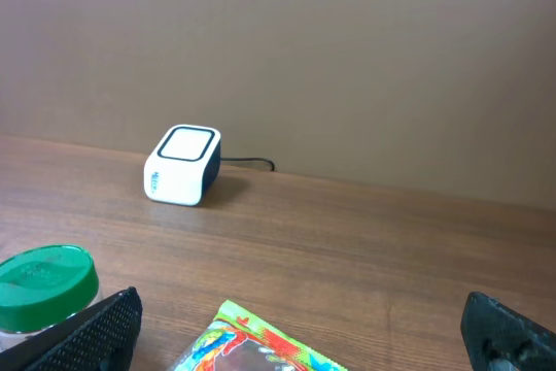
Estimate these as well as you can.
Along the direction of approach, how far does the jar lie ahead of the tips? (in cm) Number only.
10.2
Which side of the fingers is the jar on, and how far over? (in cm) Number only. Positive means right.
-17.8
